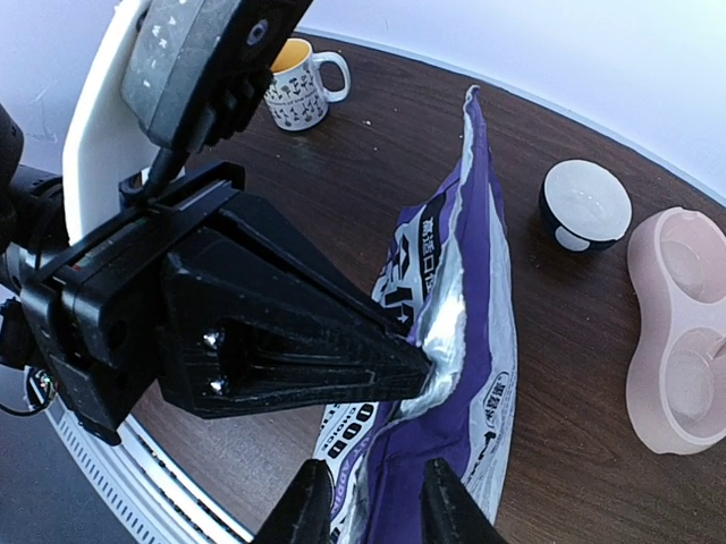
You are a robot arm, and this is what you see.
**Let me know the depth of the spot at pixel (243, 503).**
35.4 centimetres from the camera.

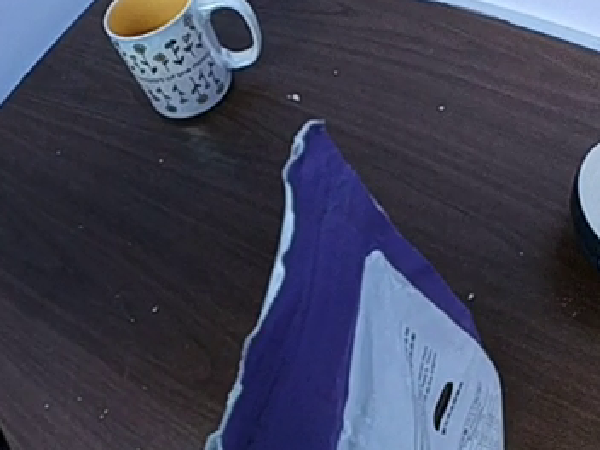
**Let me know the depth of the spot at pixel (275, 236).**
47.7 centimetres from the camera.

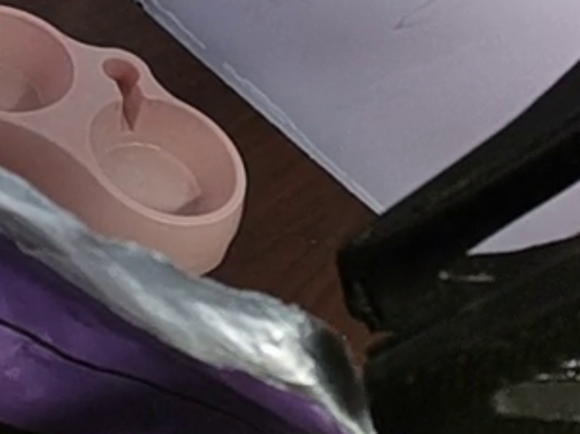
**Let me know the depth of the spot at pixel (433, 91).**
63.0 centimetres from the camera.

